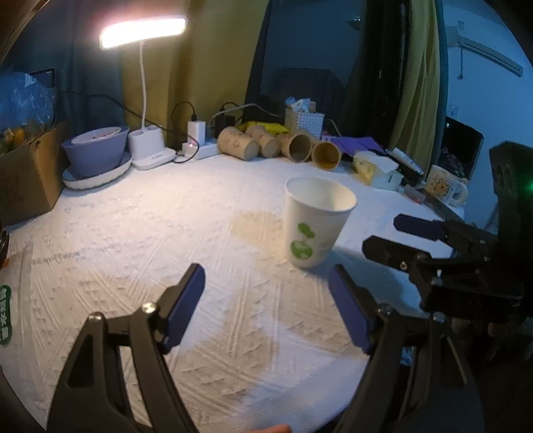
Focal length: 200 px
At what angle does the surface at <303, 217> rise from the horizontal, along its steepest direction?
about 82°
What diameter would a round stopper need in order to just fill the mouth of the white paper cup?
about 2.5 in
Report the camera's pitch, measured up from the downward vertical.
about 56°
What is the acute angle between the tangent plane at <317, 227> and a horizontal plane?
about 83°
